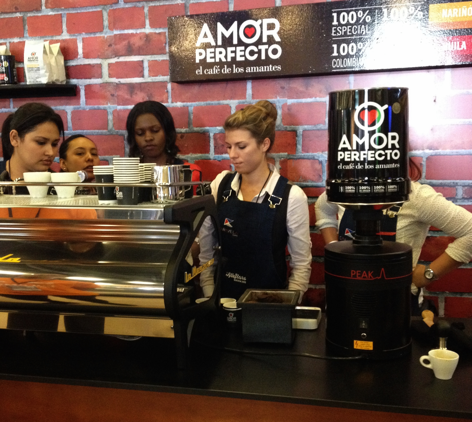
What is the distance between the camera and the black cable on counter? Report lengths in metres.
Approx. 1.95 m
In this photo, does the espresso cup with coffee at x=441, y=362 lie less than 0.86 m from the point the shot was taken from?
No
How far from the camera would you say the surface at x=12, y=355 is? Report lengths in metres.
Approx. 2.00 m
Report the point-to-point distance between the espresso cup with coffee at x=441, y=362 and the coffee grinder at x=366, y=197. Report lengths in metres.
Approx. 0.44 m
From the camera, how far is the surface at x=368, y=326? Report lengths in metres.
Approx. 1.89 m
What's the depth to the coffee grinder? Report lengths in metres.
Approx. 1.83 m
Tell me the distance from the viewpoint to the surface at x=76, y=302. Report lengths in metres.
Approx. 1.89 m
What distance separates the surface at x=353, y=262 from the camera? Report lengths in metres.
Approx. 1.87 m
